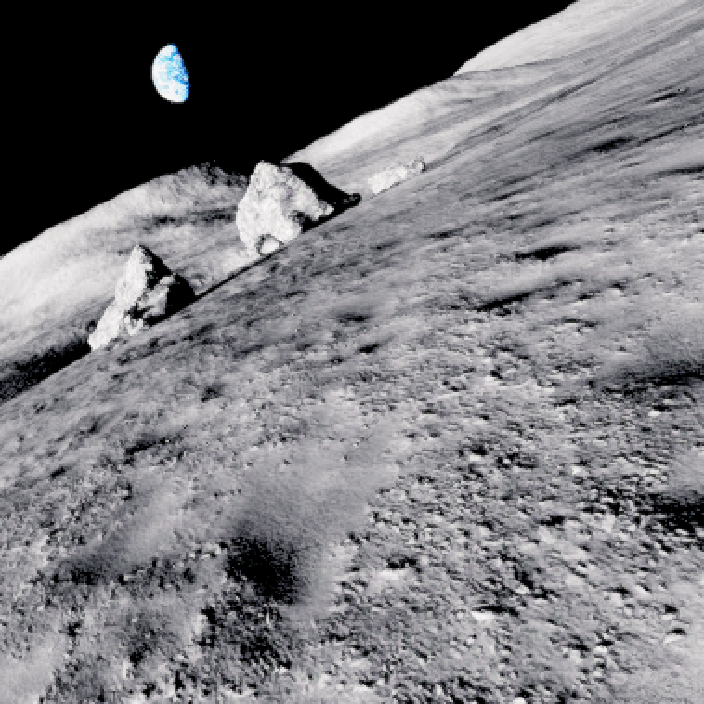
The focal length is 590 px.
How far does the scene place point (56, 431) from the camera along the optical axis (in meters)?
9.65

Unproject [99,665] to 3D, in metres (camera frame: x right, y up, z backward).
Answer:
(-1.36, -1.67, -3.34)

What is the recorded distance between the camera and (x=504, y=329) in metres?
4.81

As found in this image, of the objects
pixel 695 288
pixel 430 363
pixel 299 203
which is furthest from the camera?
pixel 299 203

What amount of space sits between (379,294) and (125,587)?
4.66 metres

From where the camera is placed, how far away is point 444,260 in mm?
7610

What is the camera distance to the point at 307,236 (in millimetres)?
25059

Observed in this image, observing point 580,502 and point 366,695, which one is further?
point 580,502

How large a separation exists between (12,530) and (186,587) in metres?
3.36

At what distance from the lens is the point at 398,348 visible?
18.2 feet

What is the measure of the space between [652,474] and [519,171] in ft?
32.5

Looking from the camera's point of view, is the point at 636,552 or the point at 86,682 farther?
the point at 86,682

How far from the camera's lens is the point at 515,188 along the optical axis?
10.0 m

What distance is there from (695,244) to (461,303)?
6.72 feet

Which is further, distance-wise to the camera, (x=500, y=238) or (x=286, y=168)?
(x=286, y=168)

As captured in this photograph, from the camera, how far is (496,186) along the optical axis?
1111 cm

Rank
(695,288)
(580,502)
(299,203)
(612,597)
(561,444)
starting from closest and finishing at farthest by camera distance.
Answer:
(612,597) → (580,502) → (561,444) → (695,288) → (299,203)

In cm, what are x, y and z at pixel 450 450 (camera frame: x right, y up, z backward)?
(59, -57, -364)

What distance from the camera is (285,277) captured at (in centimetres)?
1403

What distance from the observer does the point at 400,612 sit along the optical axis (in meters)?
2.70

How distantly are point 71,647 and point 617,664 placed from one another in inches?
120

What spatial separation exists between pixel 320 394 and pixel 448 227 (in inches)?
204

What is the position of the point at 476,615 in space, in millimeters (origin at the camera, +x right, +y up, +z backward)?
(495, -1044, -2496)
